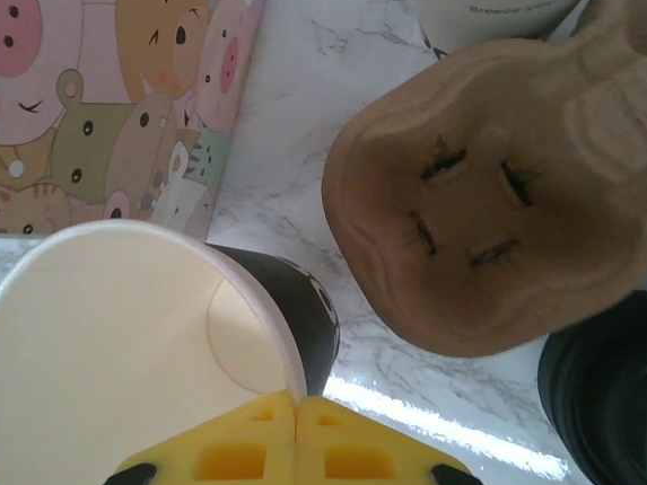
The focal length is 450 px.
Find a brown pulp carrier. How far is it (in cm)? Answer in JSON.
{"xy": [497, 200], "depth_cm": 19.5}
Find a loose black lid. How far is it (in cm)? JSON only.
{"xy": [604, 415], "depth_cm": 16.4}
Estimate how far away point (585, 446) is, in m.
0.170
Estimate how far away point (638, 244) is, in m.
0.146
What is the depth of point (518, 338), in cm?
15.8
